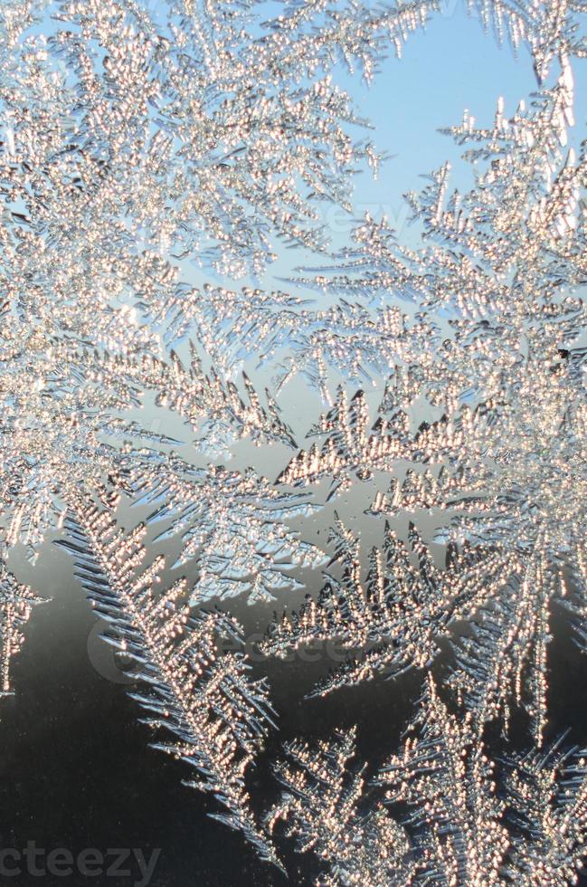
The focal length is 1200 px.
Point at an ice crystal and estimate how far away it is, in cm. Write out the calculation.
Position in the image: (176, 663)
Edge pixels: (73, 490), (274, 862)
Size in pixels = √((274 - 73)² + (862 - 490)²) = 423 px
Actual size ≈ 4.5 cm
Distance from the camera = focal length · actual size / size in pixels = 1200 · 4.5 / 423 = 12.8 cm
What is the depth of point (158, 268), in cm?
12.4
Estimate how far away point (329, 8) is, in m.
0.122
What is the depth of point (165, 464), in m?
0.127
